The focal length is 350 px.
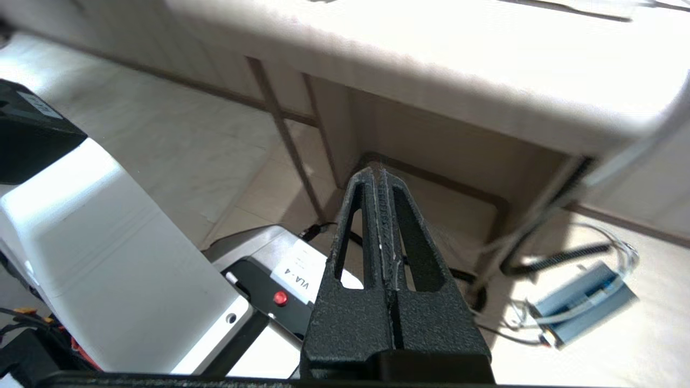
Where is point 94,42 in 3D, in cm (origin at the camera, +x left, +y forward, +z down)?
(109.8, 149.2, -64.8)

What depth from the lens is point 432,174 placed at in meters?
1.020

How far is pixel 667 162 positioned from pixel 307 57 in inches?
31.38

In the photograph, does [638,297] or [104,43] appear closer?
[638,297]

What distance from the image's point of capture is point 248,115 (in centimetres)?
126.2

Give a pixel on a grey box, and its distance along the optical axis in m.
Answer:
[585, 302], 0.819 m

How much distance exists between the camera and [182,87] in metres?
1.368

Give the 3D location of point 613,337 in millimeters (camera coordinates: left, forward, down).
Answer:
(-646, 829, 354)

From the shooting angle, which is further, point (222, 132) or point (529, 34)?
point (222, 132)

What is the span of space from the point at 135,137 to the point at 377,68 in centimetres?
128.0

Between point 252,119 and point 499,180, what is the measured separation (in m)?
0.849

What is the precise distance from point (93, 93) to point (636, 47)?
5.862 ft

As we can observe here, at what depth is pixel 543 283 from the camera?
0.886 metres

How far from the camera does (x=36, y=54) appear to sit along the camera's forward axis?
1.661 metres

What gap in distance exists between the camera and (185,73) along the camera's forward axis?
52.46 inches

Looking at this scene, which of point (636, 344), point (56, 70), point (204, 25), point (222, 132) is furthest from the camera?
point (56, 70)

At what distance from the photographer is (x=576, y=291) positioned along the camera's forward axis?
0.844m

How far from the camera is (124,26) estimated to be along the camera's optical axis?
4.139 feet
